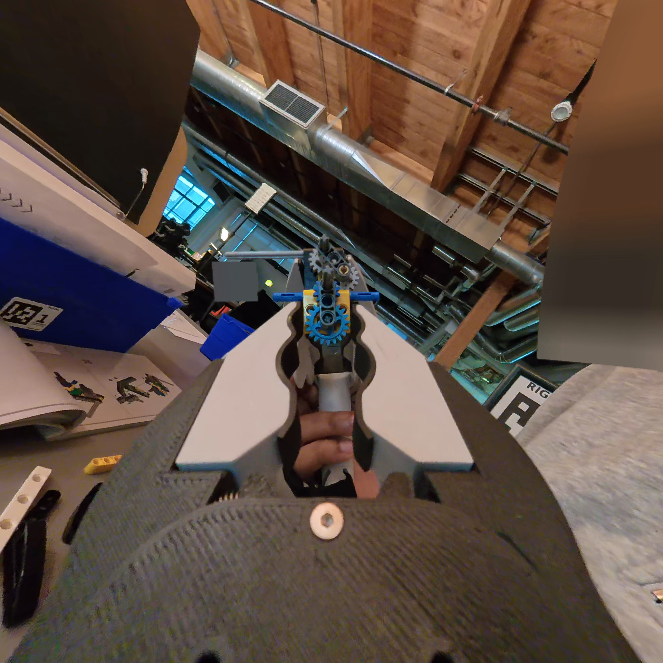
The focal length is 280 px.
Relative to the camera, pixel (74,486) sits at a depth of 0.18 metres.
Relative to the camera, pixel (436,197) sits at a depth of 2.76 metres.
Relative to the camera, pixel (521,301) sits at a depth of 2.66 metres.
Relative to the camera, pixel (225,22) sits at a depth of 3.62 metres.
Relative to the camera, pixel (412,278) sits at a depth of 5.00 metres.
